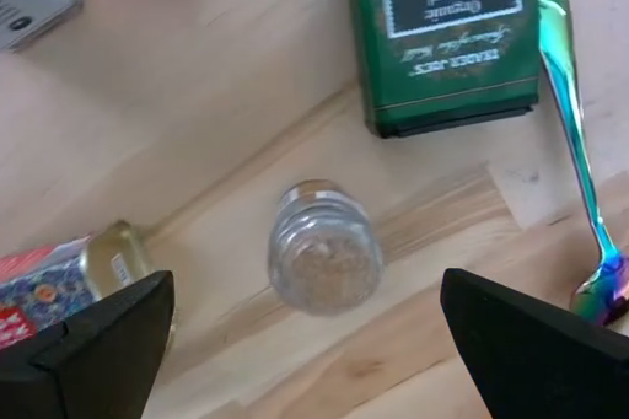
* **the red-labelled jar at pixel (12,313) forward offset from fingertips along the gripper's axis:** 2.9 centimeters
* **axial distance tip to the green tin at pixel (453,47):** 4.4 centimeters
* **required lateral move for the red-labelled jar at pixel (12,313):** left
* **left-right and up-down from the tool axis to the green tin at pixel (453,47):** 4.9 centimeters to the right, 6.3 centimeters up
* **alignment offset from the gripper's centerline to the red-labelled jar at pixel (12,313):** 10.7 centimeters to the left, 2.9 centimeters down
